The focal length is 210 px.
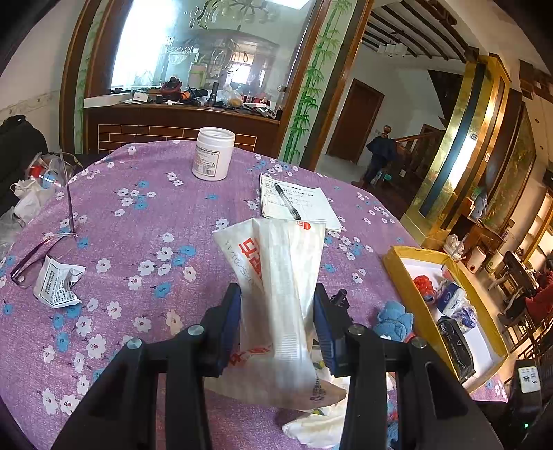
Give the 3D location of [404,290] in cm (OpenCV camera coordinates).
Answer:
(22.1, 9.9, 30.9)

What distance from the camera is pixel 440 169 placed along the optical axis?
5.357 ft

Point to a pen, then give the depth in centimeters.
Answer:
(287, 201), 45.9 centimeters

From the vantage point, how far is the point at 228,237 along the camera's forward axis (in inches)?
4.58

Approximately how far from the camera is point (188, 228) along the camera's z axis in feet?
1.011

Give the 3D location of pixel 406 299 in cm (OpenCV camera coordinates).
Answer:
(22.1, 11.1, 29.8)

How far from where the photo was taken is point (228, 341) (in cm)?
7.8

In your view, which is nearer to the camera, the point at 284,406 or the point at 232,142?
the point at 284,406

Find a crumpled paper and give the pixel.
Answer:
(56, 286)

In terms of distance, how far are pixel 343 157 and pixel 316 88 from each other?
4103 mm

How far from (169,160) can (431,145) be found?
12.910 feet

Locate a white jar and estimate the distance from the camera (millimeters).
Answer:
(213, 154), 415 millimeters

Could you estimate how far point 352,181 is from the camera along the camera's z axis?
3.535 m

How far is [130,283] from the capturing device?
201 millimetres

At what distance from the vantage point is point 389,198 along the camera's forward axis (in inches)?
110.13

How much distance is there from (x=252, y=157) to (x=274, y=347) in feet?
1.903

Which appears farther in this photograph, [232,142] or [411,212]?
[411,212]

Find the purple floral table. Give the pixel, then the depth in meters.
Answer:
(138,208), 0.308 meters

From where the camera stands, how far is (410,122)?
412.2 cm

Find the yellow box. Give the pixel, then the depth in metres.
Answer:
(404, 277), 0.316 metres

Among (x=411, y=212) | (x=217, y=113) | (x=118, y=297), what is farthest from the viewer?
(x=411, y=212)

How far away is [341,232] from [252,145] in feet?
2.855
